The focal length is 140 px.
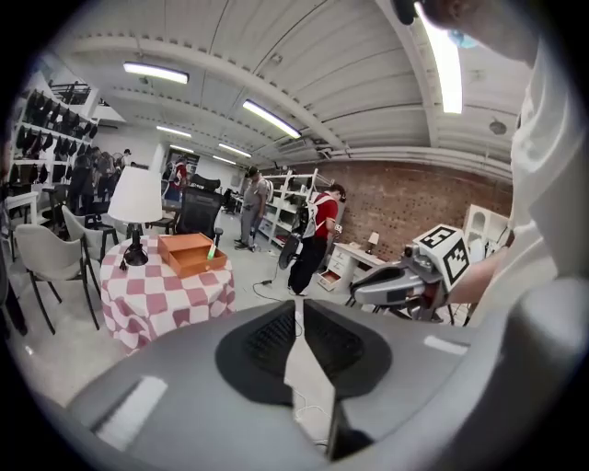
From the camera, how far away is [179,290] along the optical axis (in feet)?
1.232

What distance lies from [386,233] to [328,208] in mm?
1455

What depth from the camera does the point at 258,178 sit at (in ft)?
7.613

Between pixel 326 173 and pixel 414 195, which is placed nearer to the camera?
pixel 414 195

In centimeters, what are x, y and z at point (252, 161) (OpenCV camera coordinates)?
(-199.9, -328.6, 565.2)

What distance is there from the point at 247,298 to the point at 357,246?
2.027 metres

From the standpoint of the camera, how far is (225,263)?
2.083ft

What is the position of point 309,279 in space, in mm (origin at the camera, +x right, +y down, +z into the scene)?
(164, 585, 1740)

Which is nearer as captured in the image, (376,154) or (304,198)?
(376,154)

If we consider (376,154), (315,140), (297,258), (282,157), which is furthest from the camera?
(282,157)

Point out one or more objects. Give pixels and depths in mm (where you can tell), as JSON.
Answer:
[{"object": "box", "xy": [189, 258], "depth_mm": 551}, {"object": "white-shaded lamp", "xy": [135, 197]}]

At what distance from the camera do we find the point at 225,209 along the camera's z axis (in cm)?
543.3

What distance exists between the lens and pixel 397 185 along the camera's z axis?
2.103 meters

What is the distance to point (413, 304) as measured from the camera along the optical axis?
0.173 m

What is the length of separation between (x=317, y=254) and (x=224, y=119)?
4071 millimetres

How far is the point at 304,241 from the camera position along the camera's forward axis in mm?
1603

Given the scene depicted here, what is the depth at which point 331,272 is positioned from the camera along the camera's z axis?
2.371 metres

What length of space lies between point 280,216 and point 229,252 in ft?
6.016
